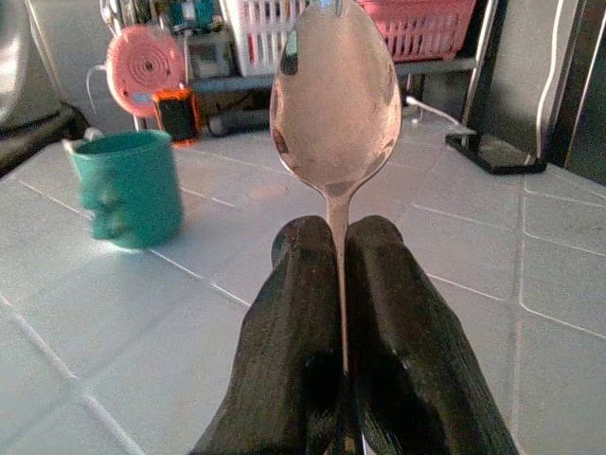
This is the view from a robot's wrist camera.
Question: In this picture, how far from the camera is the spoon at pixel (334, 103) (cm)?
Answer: 11.5 cm

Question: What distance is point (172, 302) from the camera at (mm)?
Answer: 257 mm

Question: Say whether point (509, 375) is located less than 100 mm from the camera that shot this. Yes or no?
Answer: no

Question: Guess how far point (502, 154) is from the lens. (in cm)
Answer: 48.9 cm

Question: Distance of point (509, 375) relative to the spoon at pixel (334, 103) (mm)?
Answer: 169 mm

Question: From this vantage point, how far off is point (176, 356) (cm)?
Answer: 21.4 cm

